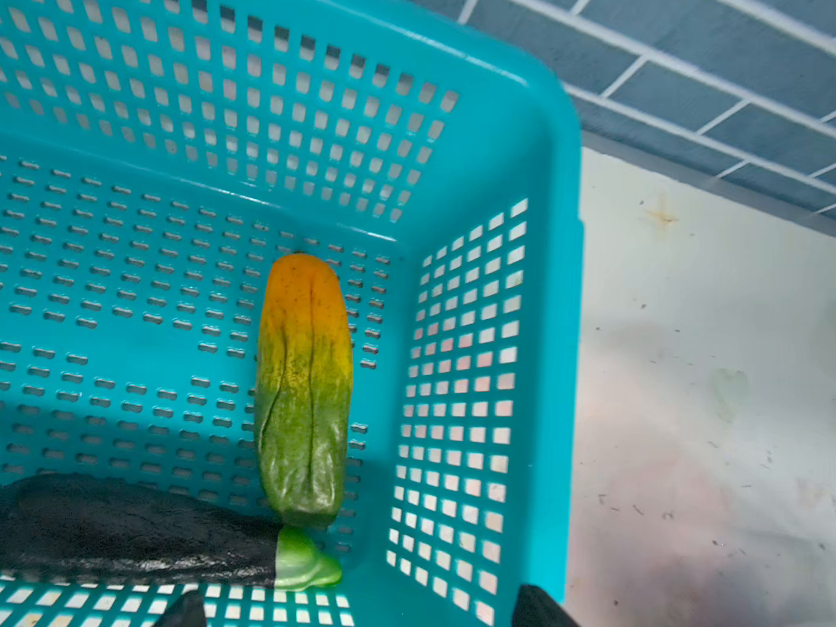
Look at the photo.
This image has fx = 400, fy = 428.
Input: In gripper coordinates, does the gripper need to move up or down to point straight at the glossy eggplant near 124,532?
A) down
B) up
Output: A
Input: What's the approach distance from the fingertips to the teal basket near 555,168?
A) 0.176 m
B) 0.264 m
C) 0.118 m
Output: C
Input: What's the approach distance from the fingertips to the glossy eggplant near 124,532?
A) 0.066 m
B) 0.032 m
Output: A
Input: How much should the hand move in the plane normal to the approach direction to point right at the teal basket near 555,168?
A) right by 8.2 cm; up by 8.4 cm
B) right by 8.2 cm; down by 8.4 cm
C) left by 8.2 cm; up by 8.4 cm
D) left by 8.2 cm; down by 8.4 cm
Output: A
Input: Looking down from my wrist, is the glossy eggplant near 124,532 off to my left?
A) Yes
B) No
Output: A
